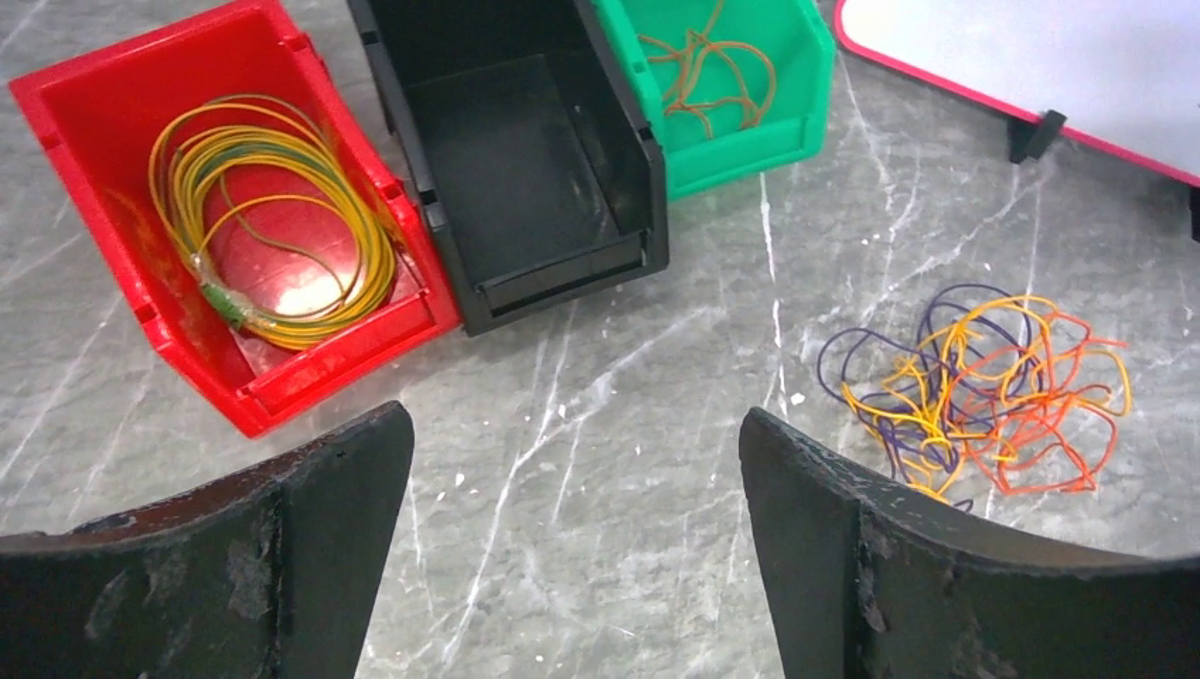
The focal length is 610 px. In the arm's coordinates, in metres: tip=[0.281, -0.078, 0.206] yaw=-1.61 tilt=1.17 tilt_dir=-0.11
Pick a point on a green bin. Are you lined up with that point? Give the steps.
Green bin: pixel (737, 142)
Spot straight below the gripper: (523, 470)
Error right in the image ~ 0.112 m
Error up in the image ~ 0.188 m
Image right, in the arm's axes = (cos(yaw), sin(yaw)) = (cos(-1.61), sin(-1.61)) = (-0.039, -0.999)
Image up, in the arm's axes = (-sin(yaw), cos(yaw)) = (0.999, -0.039)
Move = error right * image right + error up * image up = 0.112 * (-0.039, -0.999) + 0.188 * (0.999, -0.039) = (0.183, -0.119) m
Goal = tip + move = (0.281, -0.078) + (0.183, -0.119) = (0.464, -0.197) m
Length of the move = sqrt(0.183**2 + (-0.119)**2) = 0.218 m
Lined up (within 0.02 m)? 0.218 >= 0.02, so no
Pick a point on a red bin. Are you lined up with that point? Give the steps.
Red bin: pixel (85, 113)
Spot straight below the gripper: (523, 470)
Error right in the image ~ -0.214 m
Error up in the image ~ 0.151 m
Image right, in the arm's axes = (cos(yaw), sin(yaw)) = (cos(-1.61), sin(-1.61)) = (-0.039, -0.999)
Image up, in the arm's axes = (-sin(yaw), cos(yaw)) = (0.999, -0.039)
Move = error right * image right + error up * image up = -0.214 * (-0.039, -0.999) + 0.151 * (0.999, -0.039) = (0.159, 0.208) m
Goal = tip + move = (0.281, -0.078) + (0.159, 0.208) = (0.440, 0.130) m
Length of the move = sqrt(0.159**2 + 0.208**2) = 0.262 m
Lined up (within 0.02 m)? 0.262 >= 0.02, so no
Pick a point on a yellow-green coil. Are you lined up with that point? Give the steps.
Yellow-green coil: pixel (276, 212)
Spot straight below the gripper: (523, 470)
Error right in the image ~ -0.147 m
Error up in the image ~ 0.138 m
Image right, in the arm's axes = (cos(yaw), sin(yaw)) = (cos(-1.61), sin(-1.61)) = (-0.039, -0.999)
Image up, in the arm's axes = (-sin(yaw), cos(yaw)) = (0.999, -0.039)
Move = error right * image right + error up * image up = -0.147 * (-0.039, -0.999) + 0.138 * (0.999, -0.039) = (0.144, 0.141) m
Goal = tip + move = (0.281, -0.078) + (0.144, 0.141) = (0.425, 0.063) m
Length of the move = sqrt(0.144**2 + 0.141**2) = 0.202 m
Lined up (within 0.02 m)? 0.202 >= 0.02, so no
